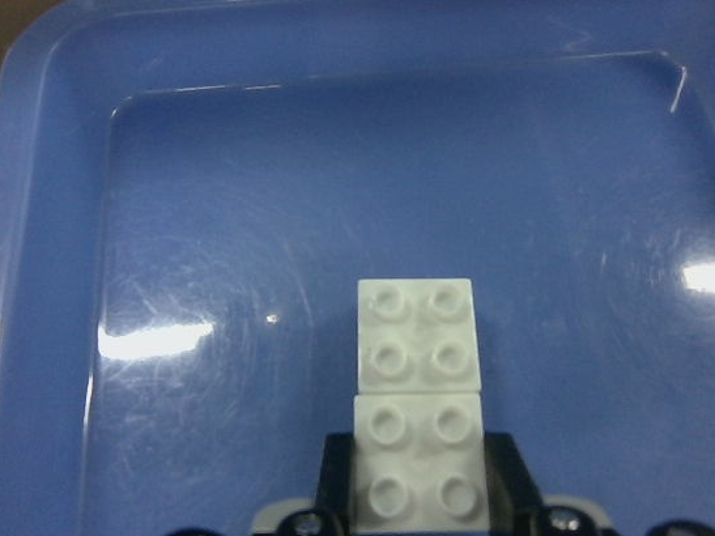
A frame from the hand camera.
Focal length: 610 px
> How much distance separates the camera from pixel 388,452? I need it in m. Leave out the unit.
0.149
> what is the distance from camera to pixel 302,93 minus the distance to the tray floor at 149,285
I need it in m. Leave out the unit.
0.035
